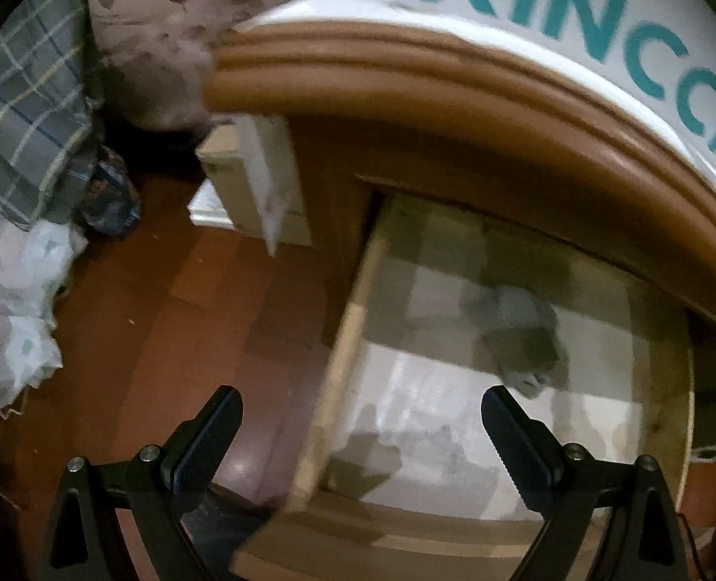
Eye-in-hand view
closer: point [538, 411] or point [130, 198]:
point [538, 411]
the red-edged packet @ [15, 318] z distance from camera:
red-edged packet not visible
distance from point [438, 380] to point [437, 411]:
2.6 cm
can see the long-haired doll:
no
